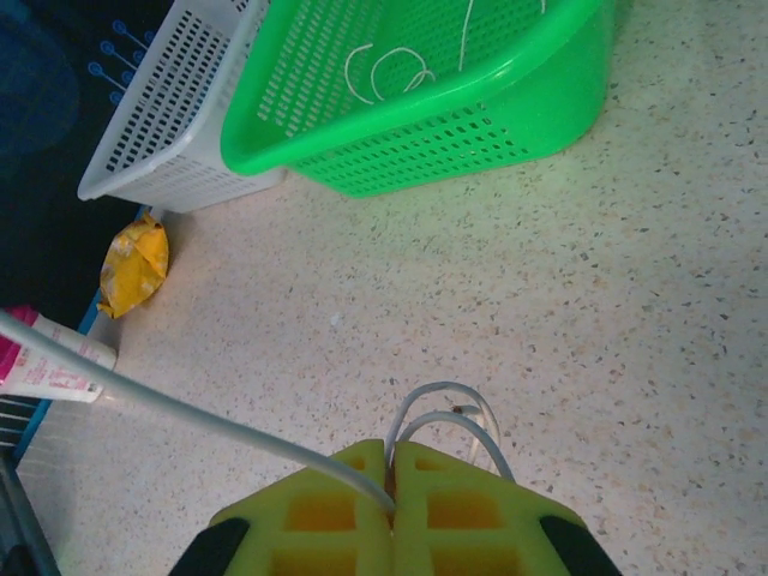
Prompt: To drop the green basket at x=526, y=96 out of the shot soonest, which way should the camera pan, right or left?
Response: left

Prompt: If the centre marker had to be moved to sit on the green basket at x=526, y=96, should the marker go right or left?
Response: right

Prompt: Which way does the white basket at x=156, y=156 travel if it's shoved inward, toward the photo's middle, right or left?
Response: right

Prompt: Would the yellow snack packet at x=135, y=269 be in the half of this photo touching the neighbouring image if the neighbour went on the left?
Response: yes

